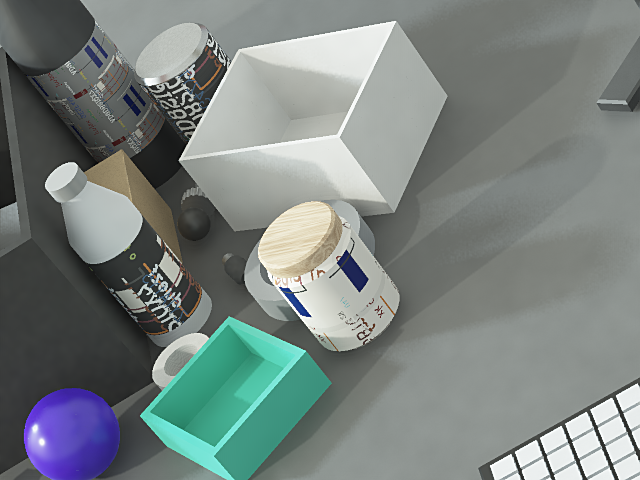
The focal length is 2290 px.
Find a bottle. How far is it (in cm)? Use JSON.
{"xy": [129, 257], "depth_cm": 176.3}
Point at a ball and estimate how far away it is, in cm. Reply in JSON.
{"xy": [193, 224], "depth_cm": 188.5}
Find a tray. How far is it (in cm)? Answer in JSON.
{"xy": [236, 400], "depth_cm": 172.1}
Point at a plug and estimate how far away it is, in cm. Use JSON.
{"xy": [235, 267], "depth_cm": 181.6}
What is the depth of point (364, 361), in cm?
167.8
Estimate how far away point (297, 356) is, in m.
1.660
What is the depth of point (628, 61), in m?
1.739
